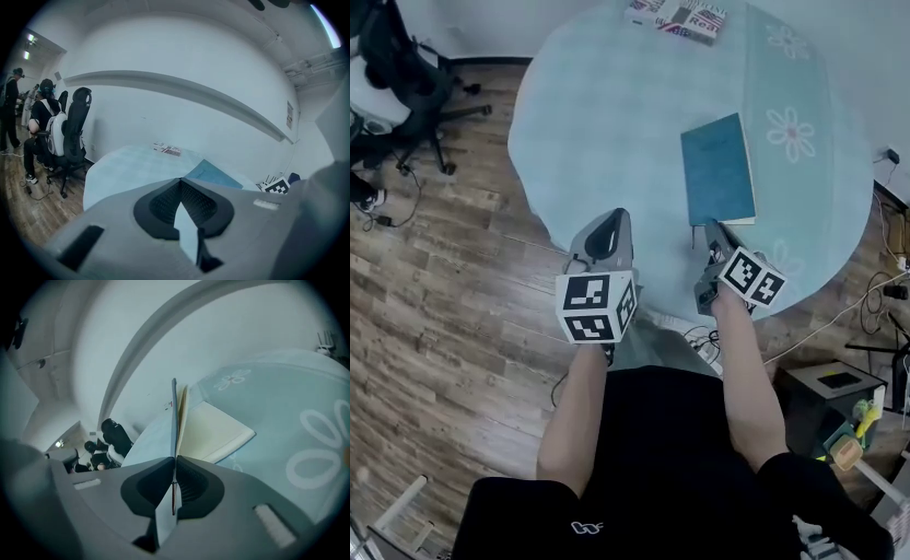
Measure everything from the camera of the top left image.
Of the surface at x=174, y=172 and the surface at x=184, y=118, which lies nearer to the camera?
Answer: surface at x=174, y=172
Distance to the surface at x=240, y=128 exceeds distance to the surface at x=197, y=70 by how much, in cm? Round it. Number only.
Answer: 26
Please report the distance between the lens and the surface at x=113, y=140. Use cm. Round it. Number only.
Answer: 97
